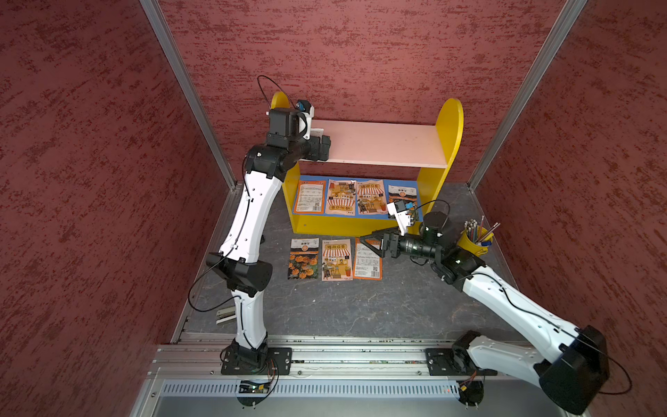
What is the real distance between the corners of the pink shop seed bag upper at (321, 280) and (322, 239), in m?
0.17
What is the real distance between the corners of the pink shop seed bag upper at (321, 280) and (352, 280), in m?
0.12
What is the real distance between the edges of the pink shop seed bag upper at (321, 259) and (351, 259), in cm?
11.8
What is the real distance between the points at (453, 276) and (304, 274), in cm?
54.8
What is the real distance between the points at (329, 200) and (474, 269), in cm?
57.0
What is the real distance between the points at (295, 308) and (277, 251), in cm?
23.8
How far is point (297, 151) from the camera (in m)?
0.60
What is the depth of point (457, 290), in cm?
56.4
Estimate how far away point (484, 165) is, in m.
1.16
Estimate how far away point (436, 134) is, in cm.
82.4
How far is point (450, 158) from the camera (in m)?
0.70
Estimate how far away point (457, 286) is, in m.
0.55
